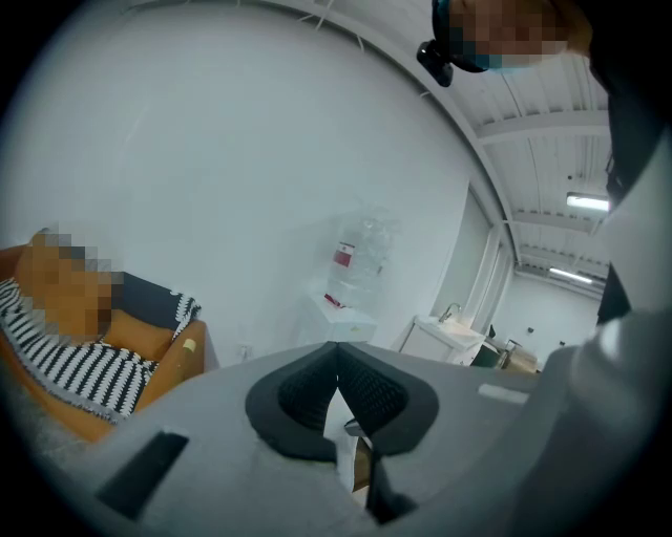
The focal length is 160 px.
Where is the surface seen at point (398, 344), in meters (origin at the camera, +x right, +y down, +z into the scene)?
(0.582, 0.744, 1.358)

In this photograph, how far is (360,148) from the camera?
821mm

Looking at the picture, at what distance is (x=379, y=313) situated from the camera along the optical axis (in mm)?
1143

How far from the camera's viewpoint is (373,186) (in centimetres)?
90.8

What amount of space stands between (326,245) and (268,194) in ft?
1.316

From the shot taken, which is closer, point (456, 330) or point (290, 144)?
point (290, 144)

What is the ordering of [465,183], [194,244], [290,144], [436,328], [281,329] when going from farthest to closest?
[465,183] > [436,328] > [281,329] > [290,144] > [194,244]

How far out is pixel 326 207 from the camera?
82.4 centimetres

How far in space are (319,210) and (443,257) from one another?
1.290m

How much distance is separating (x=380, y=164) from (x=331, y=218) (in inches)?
19.81

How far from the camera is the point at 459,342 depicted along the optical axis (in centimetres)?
103.2

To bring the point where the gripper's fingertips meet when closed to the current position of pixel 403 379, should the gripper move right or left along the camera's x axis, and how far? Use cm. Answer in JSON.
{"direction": "right", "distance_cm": 2.4}

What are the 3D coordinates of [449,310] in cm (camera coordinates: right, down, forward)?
(128.7, 51.2, 155.2)

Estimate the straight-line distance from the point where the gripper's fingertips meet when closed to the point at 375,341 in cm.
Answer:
126.6

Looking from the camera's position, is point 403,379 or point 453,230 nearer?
point 403,379

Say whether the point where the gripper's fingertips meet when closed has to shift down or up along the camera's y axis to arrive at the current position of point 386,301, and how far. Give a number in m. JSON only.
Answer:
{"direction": "down", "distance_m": 0.213}

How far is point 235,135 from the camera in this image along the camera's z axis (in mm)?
562

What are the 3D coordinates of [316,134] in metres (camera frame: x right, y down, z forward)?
(-0.110, -0.714, 0.710)

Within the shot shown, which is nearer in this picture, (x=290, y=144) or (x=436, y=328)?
(x=290, y=144)

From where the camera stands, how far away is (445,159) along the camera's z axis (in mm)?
1156

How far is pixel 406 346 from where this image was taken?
4.458ft

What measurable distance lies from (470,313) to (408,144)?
3005mm

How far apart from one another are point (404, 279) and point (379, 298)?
0.268 m

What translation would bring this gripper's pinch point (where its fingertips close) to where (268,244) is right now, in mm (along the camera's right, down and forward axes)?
(-352, -161, 643)

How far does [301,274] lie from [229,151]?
733mm

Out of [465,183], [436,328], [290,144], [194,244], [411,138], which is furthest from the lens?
[465,183]

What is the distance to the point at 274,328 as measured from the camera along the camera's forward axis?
857 mm
